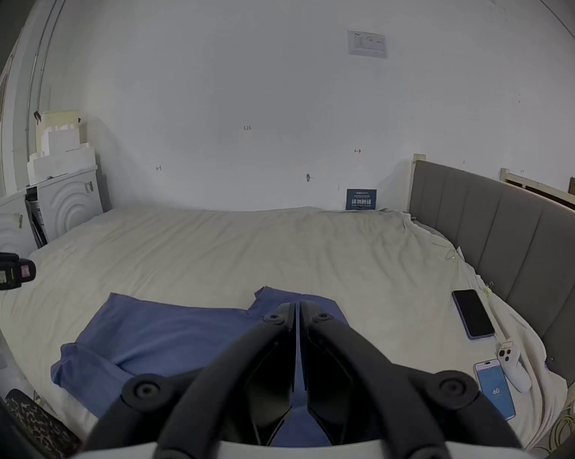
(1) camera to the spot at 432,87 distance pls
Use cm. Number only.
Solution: 83.5
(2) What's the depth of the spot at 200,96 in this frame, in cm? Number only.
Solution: 100.3
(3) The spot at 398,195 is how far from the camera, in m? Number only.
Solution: 1.123
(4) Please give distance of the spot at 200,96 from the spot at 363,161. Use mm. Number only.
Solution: 1021
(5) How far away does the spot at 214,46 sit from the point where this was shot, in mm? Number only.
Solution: 868
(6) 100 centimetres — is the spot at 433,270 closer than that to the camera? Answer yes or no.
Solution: Yes.
